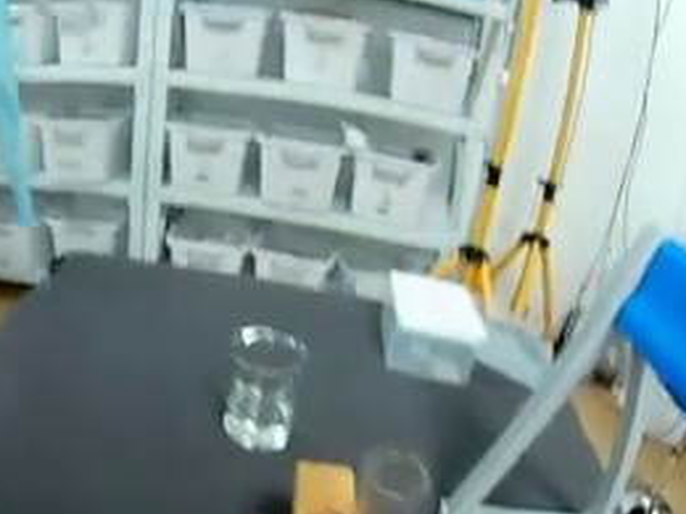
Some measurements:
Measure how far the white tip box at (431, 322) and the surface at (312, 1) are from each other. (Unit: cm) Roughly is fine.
184cm

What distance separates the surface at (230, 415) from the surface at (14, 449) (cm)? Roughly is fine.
19cm

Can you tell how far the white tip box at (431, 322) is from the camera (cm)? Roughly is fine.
61cm

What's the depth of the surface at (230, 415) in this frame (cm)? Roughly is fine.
45cm

